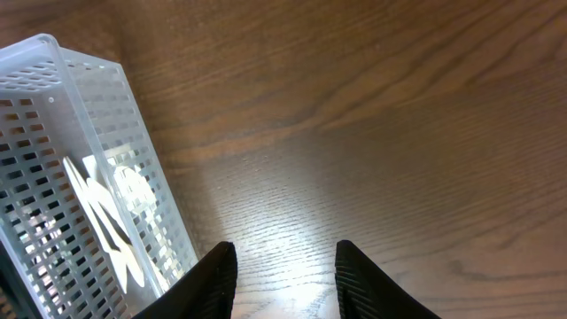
> For alignment with the white container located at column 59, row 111, is a left correction of the hand required? Format: JSON
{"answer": true}
> How far in the gripper's pointing direction does the white container lie beyond the fingertips in centimetres? Format: JSON
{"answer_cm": 22.7}
